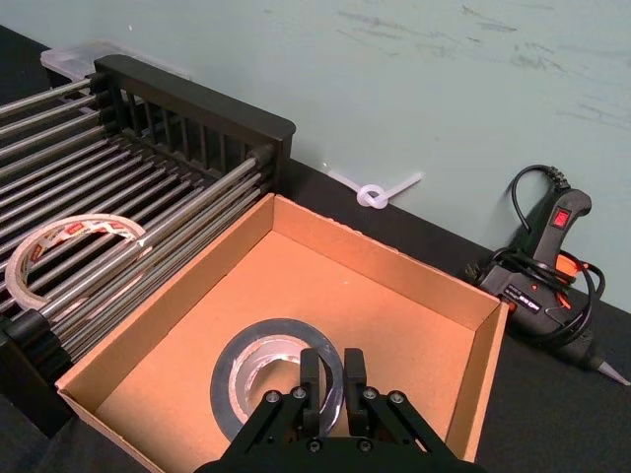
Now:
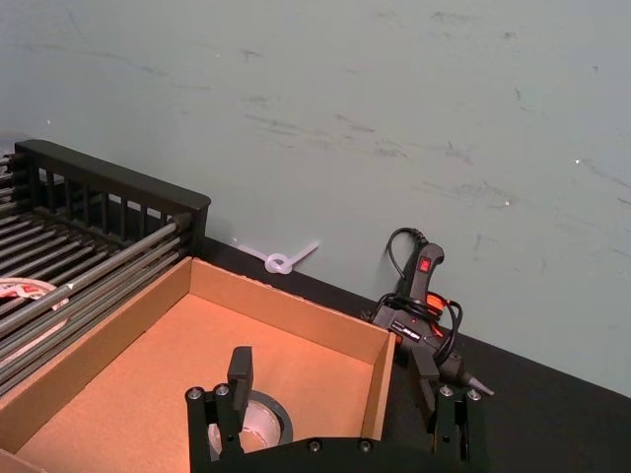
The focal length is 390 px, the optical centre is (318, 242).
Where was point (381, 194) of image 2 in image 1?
[511, 119]
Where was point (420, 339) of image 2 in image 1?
[540, 310]
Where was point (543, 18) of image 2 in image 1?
out of view
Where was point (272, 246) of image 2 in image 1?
[366, 175]
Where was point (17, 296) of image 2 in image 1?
[106, 232]
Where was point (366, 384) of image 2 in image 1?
[464, 355]
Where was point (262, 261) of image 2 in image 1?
[354, 192]
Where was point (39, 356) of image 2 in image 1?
[119, 310]
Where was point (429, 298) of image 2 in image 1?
[559, 260]
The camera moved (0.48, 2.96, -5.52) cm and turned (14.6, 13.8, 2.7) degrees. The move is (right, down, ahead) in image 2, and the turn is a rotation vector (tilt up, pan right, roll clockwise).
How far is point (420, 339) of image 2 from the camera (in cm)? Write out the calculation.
Match in image 1: (540, 310)
Lens distortion: small
With the camera's turn undone = (540, 310) rotated by (-14.6, -13.8, -2.7) degrees = (445, 398)
Shift in y = 398 - 339 = 59 px
Pixels from centre = 398 - 242 = 156 px
Depth = (focal length · move down - pixels from centre · move ahead) / shift = (390 · 2.96 - 156 · (-5.52)) / 59 = (1154.4 - (-861.12)) / 59 = 2015.52 / 59 = 34.2 cm
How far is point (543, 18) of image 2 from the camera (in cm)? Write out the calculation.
Match in image 1: out of view, so can't triangulate
Estimated depth ≈ 28.7 cm
